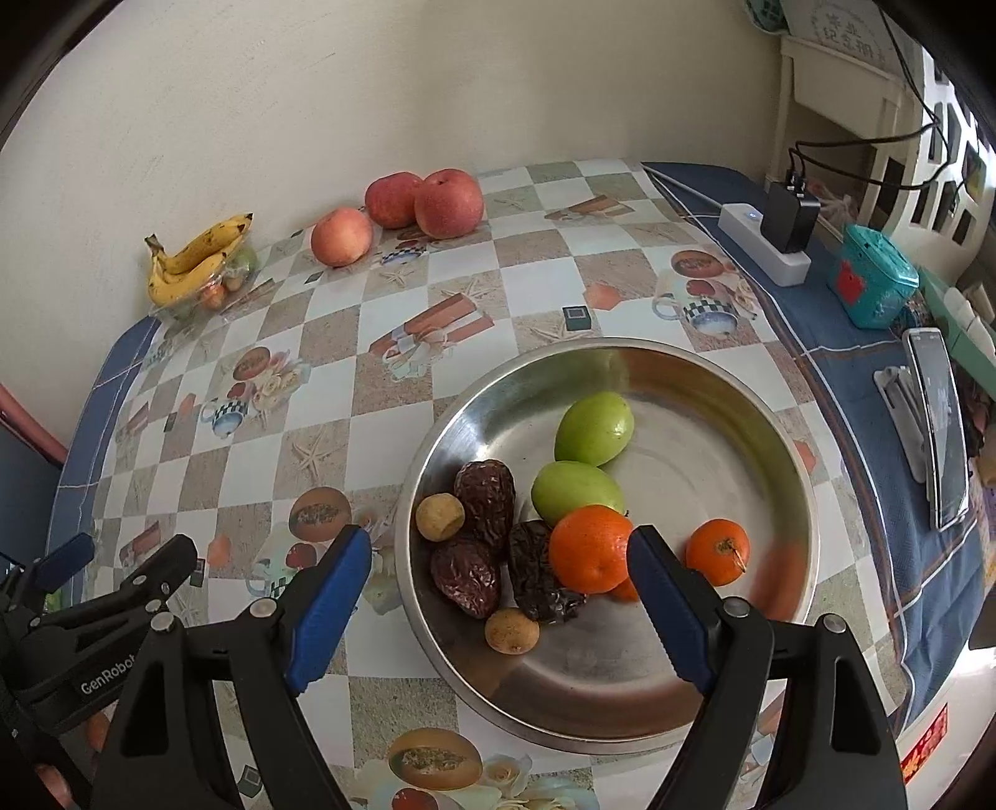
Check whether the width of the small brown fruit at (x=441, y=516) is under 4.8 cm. Yes.
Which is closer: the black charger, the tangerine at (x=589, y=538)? The tangerine.
